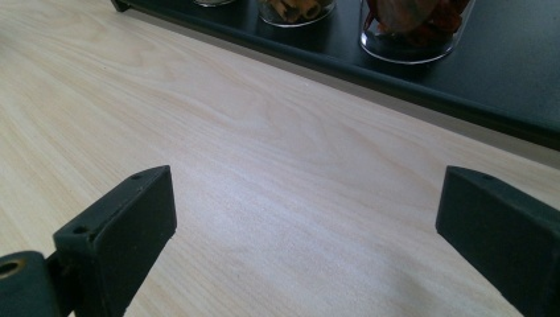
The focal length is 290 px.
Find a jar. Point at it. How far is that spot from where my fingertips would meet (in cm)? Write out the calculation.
Where the fingertips would meet: pixel (302, 174), depth ~ 11.2 cm
Jar: pixel (411, 29), depth ~ 16.8 cm
Forward = object depth - fingertip depth = 16.8 - 11.2 = 5.6 cm
Right of the fingertips ~ 6.9 cm
Down from the fingertips ~ -8.2 cm
Distance = sqrt(forward**2 + right**2 + down**2) = sqrt(5.6**2 + 6.9**2 + (-8.2)**2) = 12.1 cm
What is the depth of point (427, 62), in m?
0.18
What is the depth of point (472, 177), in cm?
8.1
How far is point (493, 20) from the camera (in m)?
0.19
